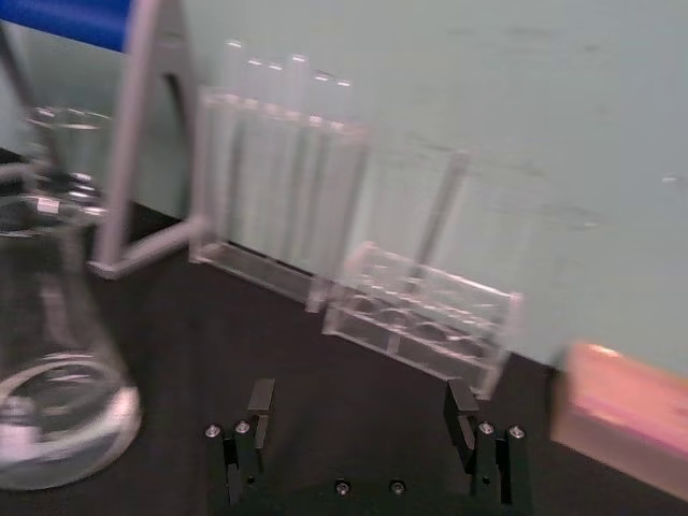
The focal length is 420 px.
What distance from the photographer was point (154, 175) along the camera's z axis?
554mm

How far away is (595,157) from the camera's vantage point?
0.347 metres

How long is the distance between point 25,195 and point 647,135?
0.672 m

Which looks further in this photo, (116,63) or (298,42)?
(116,63)

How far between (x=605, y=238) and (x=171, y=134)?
484mm

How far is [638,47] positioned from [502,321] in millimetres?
253

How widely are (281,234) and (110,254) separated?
0.182 m

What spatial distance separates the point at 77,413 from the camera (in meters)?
0.256

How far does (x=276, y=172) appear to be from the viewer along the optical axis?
473mm

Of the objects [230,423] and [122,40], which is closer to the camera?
[230,423]

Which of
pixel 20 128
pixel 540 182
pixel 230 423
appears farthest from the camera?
pixel 20 128

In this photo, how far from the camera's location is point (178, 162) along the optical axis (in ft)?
1.739

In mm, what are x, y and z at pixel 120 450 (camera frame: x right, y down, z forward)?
(-137, 120, 260)

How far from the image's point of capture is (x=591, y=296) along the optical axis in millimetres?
387

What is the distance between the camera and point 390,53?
15.09 inches

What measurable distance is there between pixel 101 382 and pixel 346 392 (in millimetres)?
177

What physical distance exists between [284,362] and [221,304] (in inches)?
3.78

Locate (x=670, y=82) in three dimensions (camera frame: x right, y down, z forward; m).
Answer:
(0.244, -0.131, 0.311)

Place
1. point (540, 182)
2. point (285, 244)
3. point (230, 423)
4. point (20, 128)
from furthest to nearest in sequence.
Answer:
point (20, 128), point (285, 244), point (540, 182), point (230, 423)

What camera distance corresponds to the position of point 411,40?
0.372 metres

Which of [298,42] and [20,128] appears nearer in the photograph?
[298,42]

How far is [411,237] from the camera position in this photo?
0.438 meters

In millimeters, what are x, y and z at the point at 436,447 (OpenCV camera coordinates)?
(71, 141, 313)
